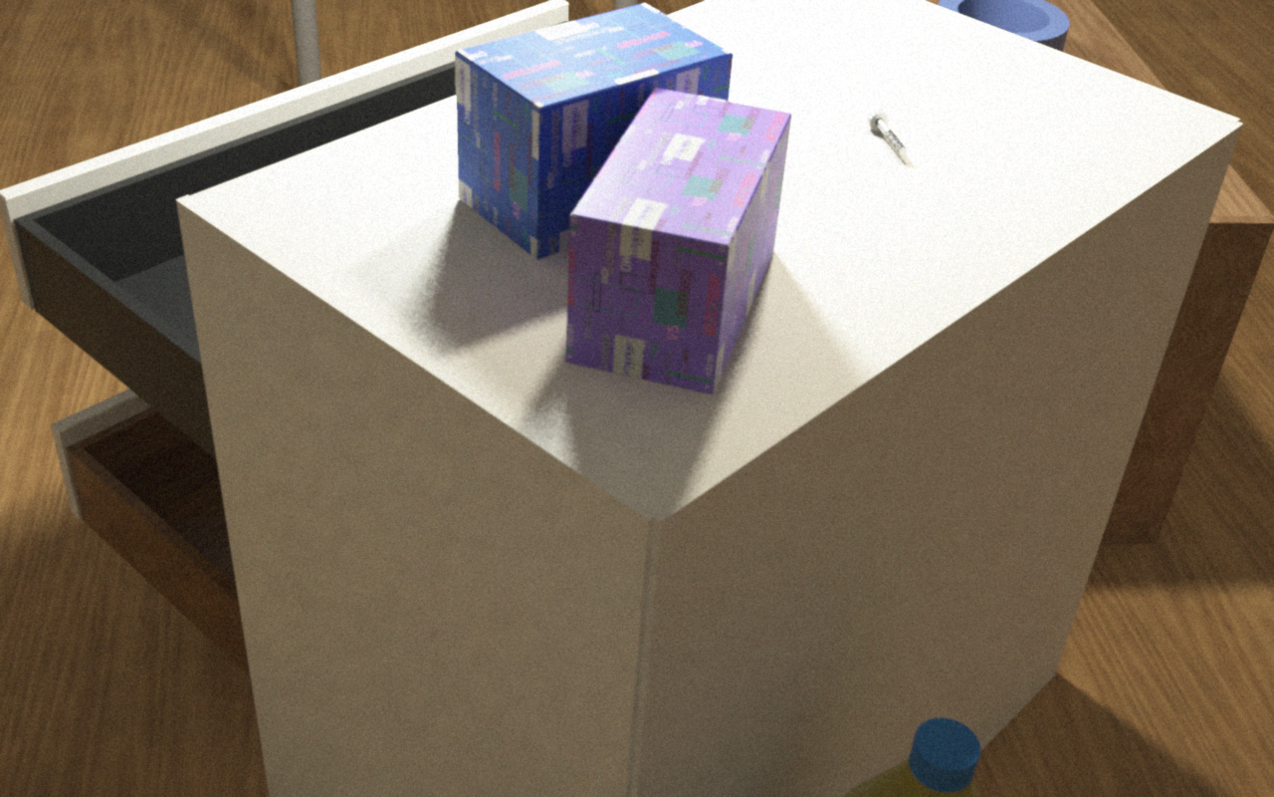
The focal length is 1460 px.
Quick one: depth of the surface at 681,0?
83.7 inches

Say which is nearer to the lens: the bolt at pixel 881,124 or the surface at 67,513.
The bolt at pixel 881,124

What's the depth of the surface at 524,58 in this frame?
26.3 inches

